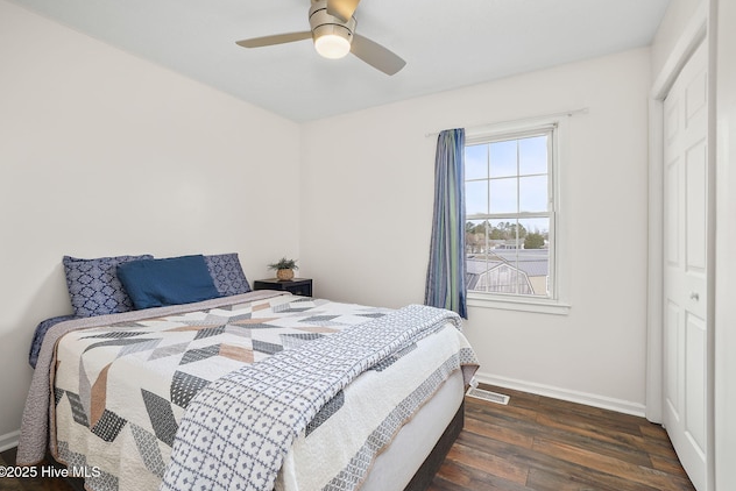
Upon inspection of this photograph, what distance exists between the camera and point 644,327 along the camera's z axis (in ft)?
8.24

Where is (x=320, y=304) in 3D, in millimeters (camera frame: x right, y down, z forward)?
(-351, 436, 2654)

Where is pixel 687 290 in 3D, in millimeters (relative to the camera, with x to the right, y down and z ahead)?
(1657, 232, 1863)

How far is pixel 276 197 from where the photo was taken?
12.9ft

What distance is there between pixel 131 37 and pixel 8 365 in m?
2.22

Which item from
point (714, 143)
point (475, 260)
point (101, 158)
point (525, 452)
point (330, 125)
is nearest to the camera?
point (714, 143)

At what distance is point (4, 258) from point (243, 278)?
5.02 ft

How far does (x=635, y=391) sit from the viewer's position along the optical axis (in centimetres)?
253

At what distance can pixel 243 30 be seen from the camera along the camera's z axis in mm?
2329

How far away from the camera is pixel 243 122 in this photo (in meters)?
3.54

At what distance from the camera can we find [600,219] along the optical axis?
264 centimetres

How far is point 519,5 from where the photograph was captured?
209cm

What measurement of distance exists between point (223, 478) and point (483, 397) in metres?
2.30

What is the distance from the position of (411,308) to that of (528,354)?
4.33 feet

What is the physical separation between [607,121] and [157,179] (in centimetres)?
344

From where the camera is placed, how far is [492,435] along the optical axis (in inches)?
87.4

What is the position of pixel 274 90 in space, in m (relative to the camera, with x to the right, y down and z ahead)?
(-0.85, -1.41, 3.26)

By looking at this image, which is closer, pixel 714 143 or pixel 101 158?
pixel 714 143

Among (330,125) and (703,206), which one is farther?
(330,125)

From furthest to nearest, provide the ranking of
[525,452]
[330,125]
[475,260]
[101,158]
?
[330,125]
[475,260]
[101,158]
[525,452]

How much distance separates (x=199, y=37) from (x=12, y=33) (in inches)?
40.1

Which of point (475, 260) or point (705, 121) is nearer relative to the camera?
point (705, 121)

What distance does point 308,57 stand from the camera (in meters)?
2.69
